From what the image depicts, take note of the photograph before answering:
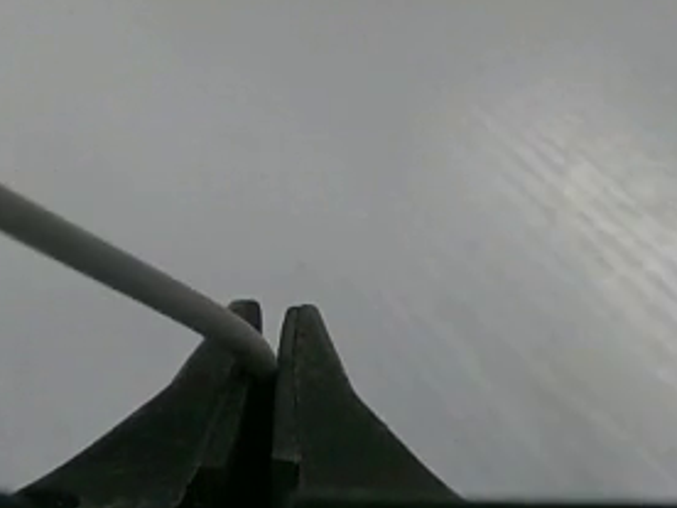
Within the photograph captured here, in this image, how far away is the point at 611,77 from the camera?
23.7 centimetres

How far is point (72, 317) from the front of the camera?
312 mm

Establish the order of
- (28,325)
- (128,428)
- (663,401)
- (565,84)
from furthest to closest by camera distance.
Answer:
(28,325) > (565,84) > (663,401) > (128,428)

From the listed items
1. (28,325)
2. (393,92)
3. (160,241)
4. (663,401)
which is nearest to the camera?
(663,401)

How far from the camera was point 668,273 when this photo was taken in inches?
8.63

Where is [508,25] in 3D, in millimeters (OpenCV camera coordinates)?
(45, -61, 256)

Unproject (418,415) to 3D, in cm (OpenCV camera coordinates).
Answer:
(1.9, 4.0, 24.2)

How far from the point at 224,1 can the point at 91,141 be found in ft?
0.220

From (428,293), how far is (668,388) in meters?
0.063

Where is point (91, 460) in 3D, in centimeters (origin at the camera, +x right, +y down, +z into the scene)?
(-2.2, 1.8, 8.7)

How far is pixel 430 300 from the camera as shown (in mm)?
248

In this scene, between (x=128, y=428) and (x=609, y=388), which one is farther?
(x=609, y=388)

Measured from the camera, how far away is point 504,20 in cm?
25.7

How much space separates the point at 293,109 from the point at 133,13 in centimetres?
8.7

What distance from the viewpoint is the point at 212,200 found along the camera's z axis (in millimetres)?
294

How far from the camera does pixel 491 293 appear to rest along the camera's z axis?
240 millimetres

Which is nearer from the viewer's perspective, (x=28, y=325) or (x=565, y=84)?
(x=565, y=84)

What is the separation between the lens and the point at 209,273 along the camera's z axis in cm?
28.7

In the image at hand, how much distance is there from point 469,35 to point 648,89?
5.3 centimetres

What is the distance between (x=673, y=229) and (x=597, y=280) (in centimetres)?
2.1

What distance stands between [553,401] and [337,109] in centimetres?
10.5

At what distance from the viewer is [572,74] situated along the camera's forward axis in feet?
0.798

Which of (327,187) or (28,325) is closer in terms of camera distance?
(327,187)
